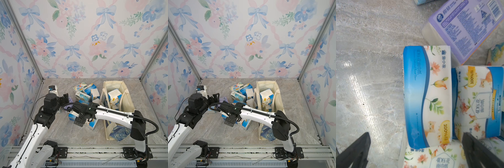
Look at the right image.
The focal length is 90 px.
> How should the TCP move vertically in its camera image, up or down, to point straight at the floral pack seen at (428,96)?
up
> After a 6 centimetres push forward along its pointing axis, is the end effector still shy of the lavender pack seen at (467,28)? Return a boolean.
true
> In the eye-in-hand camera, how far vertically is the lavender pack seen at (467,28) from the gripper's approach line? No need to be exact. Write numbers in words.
up ten centimetres
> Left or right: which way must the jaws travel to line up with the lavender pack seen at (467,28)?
right
